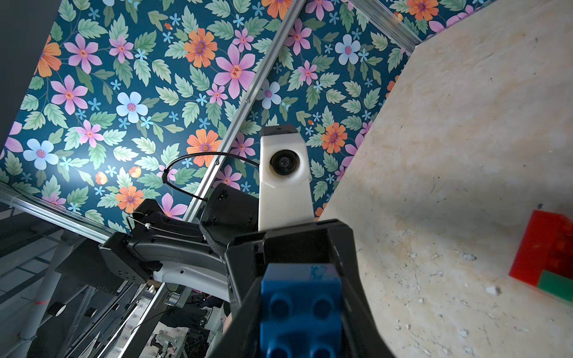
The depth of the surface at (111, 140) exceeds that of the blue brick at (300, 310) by 524 mm.
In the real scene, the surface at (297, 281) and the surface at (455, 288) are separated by 274 mm, point to point.
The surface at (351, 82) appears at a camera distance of 695 mm.
